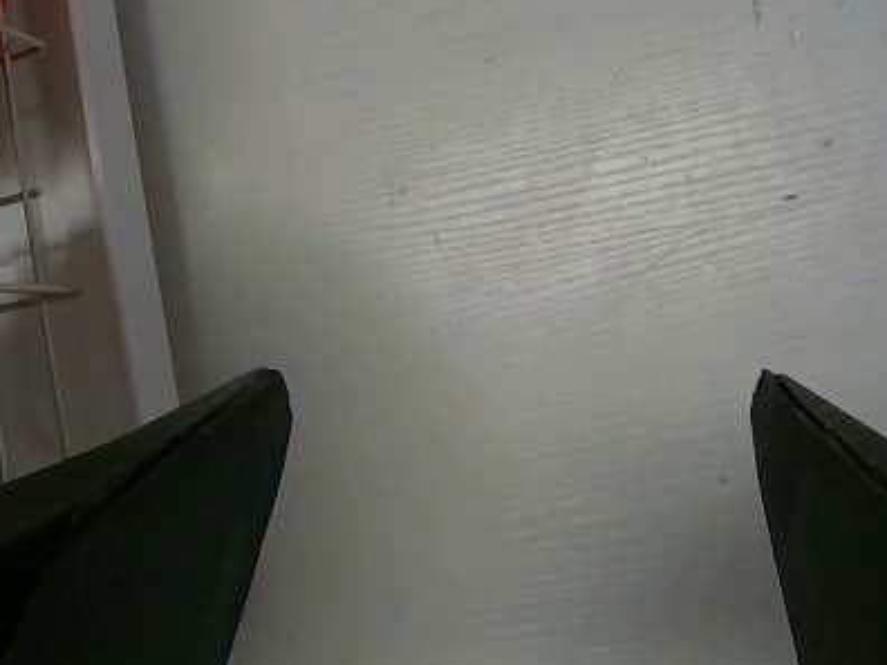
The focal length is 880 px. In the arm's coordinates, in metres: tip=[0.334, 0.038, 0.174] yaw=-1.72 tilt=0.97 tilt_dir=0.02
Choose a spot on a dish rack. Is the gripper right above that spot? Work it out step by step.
Dish rack: pixel (10, 361)
Going straight down, the gripper lands at: (650, 370)
Gap right in the image ≈ -0.260 m
Gap up in the image ≈ 0.000 m
Image right, in the arm's axes = (cos(yaw), sin(yaw)) = (cos(-1.72), sin(-1.72)) = (-0.149, -0.989)
Image up, in the arm's axes = (-sin(yaw), cos(yaw)) = (0.989, -0.149)
Move = gap right × image right + gap up × image up = -0.260 × (-0.149, -0.989) + 0.000 × (0.989, -0.149) = (0.039, 0.257) m
New position = tip + move = (0.334, 0.038) + (0.039, 0.257) = (0.373, 0.295) m
Length of the move = √(0.039² + 0.257²) = 0.260 m
Lined up (within 0.02 m)? 0.260 ≥ 0.02, so no
